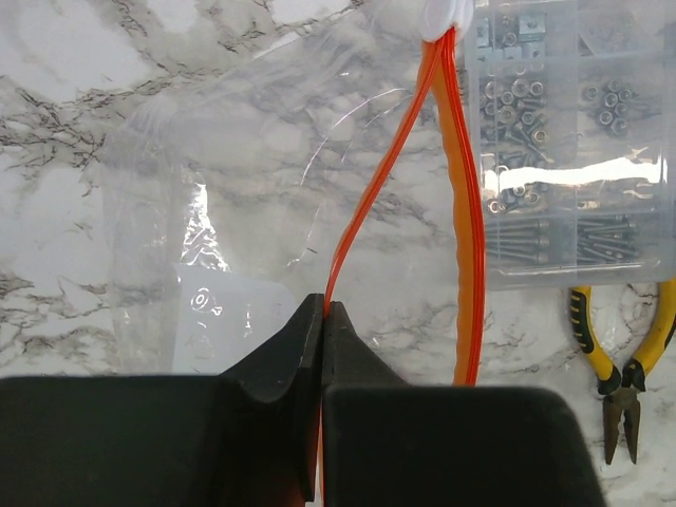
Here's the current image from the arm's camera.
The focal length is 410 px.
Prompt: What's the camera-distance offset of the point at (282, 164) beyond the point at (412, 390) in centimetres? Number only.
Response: 28.8

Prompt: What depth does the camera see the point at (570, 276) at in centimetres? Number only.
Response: 29.8

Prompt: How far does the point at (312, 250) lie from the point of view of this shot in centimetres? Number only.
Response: 32.7

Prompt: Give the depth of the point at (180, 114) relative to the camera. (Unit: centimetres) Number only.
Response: 31.8

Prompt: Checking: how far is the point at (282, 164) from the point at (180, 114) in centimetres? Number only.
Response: 8.8

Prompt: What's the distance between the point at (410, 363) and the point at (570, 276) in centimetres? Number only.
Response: 13.7

